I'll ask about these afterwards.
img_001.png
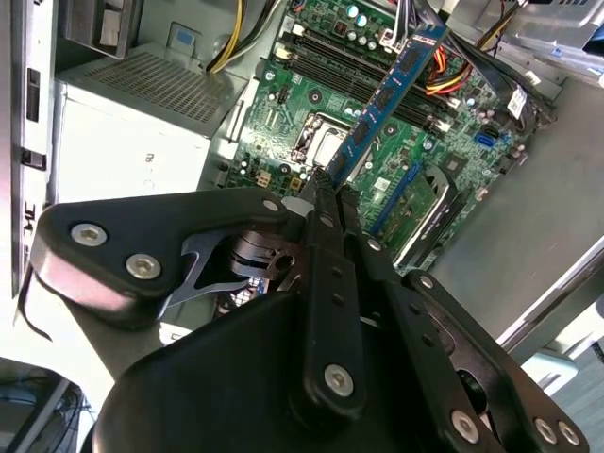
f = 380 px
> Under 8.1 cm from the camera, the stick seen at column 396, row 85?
No.
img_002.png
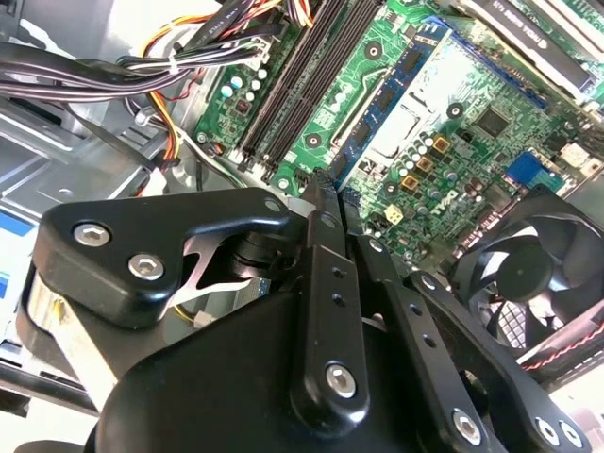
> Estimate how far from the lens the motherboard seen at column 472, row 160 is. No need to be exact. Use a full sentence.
The camera sees the motherboard seen at column 472, row 160 at a depth of 29 cm.
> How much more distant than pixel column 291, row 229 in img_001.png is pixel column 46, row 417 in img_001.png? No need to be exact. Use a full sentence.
How much farther pixel column 46, row 417 in img_001.png is than pixel column 291, row 229 in img_001.png from the camera: 157 cm.
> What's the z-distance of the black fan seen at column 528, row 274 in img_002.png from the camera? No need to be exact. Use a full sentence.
Relative to the camera, the black fan seen at column 528, row 274 in img_002.png sits at a depth of 22 cm.
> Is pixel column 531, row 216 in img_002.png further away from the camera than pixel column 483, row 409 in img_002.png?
Yes.
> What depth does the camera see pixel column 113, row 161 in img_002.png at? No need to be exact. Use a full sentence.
The distance from the camera to pixel column 113, row 161 in img_002.png comes out to 21 cm.
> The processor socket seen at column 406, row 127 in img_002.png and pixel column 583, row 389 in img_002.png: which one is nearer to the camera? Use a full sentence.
Looking at the processor socket seen at column 406, row 127 in img_002.png and pixel column 583, row 389 in img_002.png, what sits nearer the lens is pixel column 583, row 389 in img_002.png.
